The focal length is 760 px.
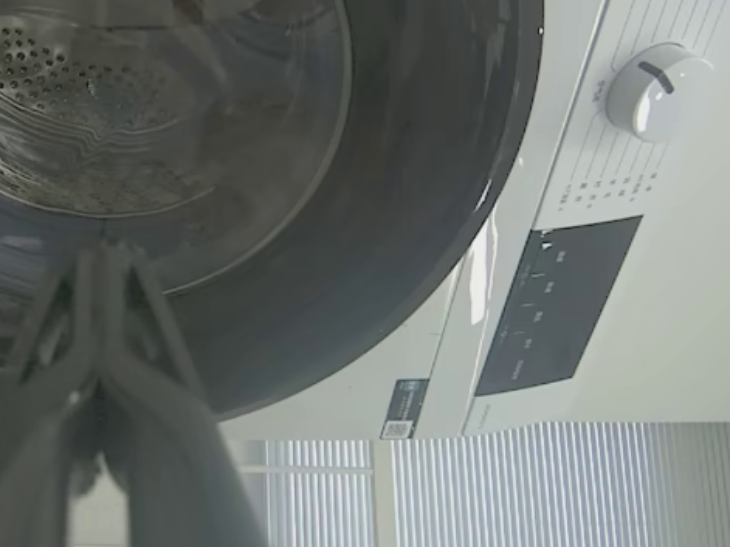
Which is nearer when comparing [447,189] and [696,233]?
[447,189]

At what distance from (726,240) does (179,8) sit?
1.441ft

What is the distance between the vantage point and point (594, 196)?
0.57 m

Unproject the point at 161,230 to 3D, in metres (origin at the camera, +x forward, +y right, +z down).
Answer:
(0.511, -0.137, -0.029)

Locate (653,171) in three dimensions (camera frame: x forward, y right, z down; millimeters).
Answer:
(578, 185, -70)

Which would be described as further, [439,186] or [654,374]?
[654,374]

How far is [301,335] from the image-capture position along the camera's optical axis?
0.52 m

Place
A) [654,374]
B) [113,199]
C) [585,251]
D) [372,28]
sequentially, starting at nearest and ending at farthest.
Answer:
1. [372,28]
2. [113,199]
3. [585,251]
4. [654,374]

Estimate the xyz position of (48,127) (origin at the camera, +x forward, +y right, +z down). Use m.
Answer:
(0.467, -0.204, -0.095)

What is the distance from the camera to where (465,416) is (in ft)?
2.18

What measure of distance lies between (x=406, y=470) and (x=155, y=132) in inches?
72.40

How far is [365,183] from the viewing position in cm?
47.8

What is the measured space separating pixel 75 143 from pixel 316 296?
19.0cm

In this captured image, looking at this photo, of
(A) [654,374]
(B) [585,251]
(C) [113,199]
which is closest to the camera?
(C) [113,199]

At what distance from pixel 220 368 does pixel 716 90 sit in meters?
0.36

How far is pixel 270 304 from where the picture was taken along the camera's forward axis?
51.4 centimetres

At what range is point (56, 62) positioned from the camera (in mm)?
440

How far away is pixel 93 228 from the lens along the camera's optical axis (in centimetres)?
51.0

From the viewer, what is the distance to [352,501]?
2.17 m

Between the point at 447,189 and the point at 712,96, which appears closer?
the point at 447,189

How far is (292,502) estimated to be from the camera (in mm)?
2149

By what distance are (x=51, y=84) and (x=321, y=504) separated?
187.0 centimetres

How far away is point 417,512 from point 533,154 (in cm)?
180.8
